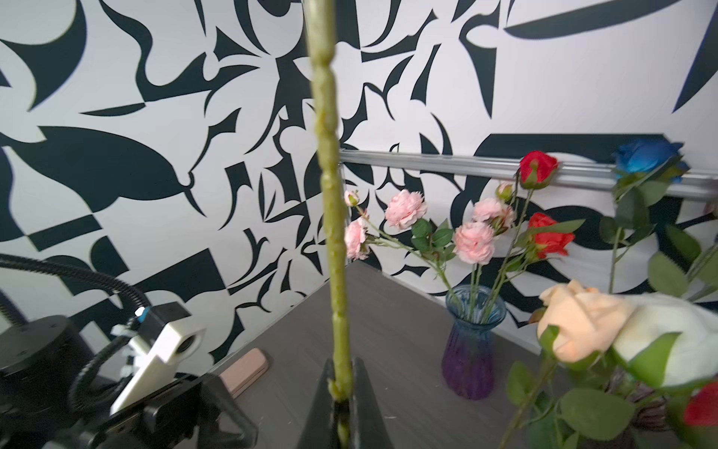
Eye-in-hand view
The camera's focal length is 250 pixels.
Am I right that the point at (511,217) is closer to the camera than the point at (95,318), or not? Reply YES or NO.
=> YES
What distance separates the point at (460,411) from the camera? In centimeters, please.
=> about 51.7 cm
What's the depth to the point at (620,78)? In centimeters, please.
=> about 35.1 cm
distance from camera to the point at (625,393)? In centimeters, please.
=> about 17.1 cm
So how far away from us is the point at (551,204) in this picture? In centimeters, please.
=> about 48.2 cm
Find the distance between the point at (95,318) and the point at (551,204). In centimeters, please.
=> about 98.5 cm
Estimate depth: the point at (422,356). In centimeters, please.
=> about 63.1 cm
